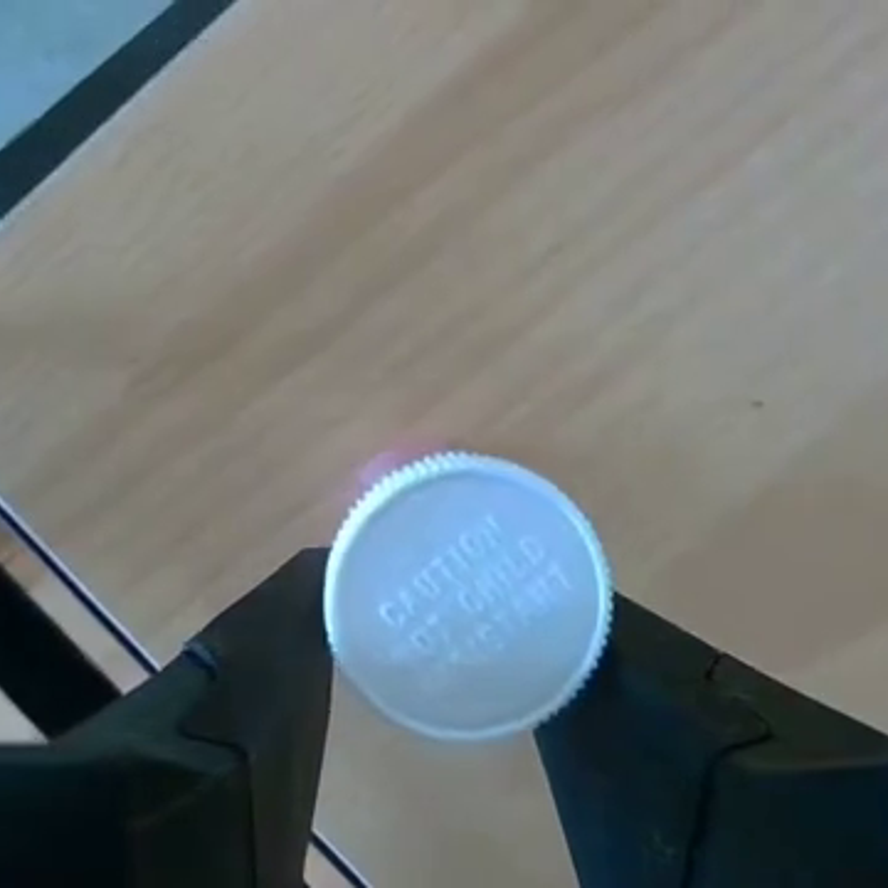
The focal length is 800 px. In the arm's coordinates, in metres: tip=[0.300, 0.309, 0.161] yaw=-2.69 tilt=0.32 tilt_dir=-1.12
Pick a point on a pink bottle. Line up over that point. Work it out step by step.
Pink bottle: pixel (464, 595)
Spot straight below the gripper: (438, 589)
Gap right in the image ≈ 0.000 m
Gap up in the image ≈ 0.007 m
Image right, in the arm's axes = (cos(yaw), sin(yaw)) = (cos(-2.69), sin(-2.69)) = (-0.900, -0.436)
Image up, in the arm's axes = (-sin(yaw), cos(yaw)) = (0.436, -0.900)
Move = gap right × image right + gap up × image up = 0.000 × (-0.900, -0.436) + 0.007 × (0.436, -0.900) = (0.003, -0.006) m
Goal = tip + move = (0.300, 0.309) + (0.003, -0.006) = (0.303, 0.303) m
Distance to move = √(0.003² + (-0.006)²) = 0.007 m
Lined up already (within 0.02 m)? 0.007 < 0.02, so yes
